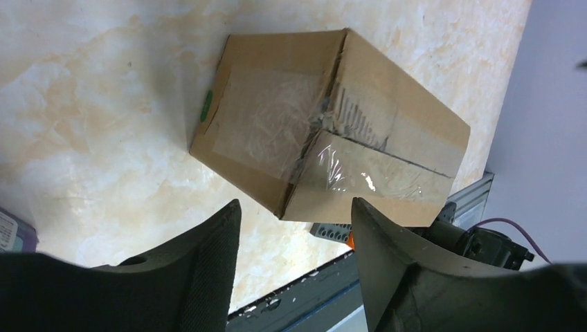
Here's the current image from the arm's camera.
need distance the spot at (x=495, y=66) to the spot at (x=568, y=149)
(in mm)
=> Approx. 249 mm.
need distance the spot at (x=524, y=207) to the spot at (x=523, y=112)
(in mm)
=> Approx. 226 mm.
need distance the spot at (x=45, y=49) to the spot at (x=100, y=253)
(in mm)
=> Approx. 133 mm.
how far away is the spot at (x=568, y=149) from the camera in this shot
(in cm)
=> Approx. 60.6 cm.
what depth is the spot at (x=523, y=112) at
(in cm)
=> Approx. 65.0 cm.
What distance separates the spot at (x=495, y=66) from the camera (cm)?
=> Approx. 54.8 cm.
